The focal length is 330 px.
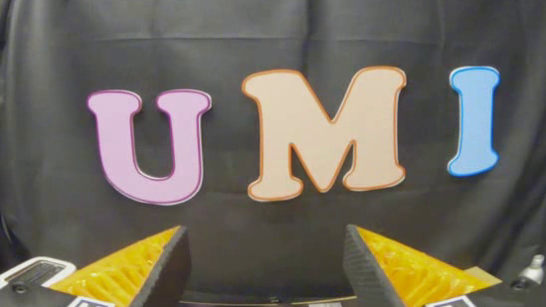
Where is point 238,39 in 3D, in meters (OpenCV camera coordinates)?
(-0.075, -0.275, 0.647)

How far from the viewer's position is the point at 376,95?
66.7cm

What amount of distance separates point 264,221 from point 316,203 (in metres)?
0.12

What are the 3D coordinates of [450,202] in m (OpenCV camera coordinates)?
(0.433, 0.156, 0.721)

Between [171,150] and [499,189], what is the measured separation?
83.4 cm

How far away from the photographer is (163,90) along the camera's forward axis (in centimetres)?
66.2

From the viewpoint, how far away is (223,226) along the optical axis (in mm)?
709

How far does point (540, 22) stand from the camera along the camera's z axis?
65.0cm

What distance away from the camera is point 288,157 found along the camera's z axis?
685 mm

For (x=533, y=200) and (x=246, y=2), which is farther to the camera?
(x=533, y=200)

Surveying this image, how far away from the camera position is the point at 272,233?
71.5 cm

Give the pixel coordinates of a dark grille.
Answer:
(30, 272)

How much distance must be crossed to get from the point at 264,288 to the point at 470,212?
1.842 feet

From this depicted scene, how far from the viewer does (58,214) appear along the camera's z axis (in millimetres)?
705

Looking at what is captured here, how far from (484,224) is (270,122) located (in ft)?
2.17

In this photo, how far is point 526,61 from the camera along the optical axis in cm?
67.3
